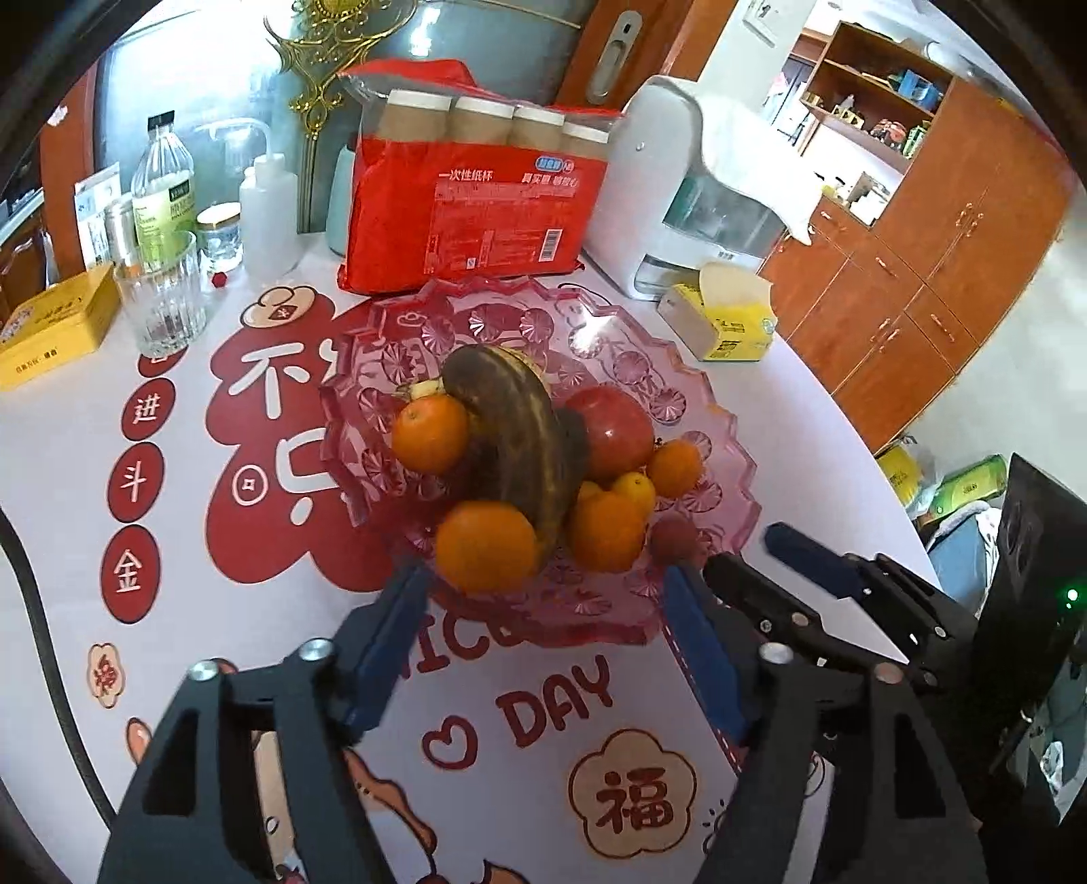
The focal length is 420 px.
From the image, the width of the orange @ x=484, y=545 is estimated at 4.0 cm.
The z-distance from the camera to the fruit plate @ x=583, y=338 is 33.4 cm.
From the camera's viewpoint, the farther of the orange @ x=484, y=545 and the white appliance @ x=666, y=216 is the white appliance.
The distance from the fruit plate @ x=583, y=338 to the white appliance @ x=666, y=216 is 20.9 cm.
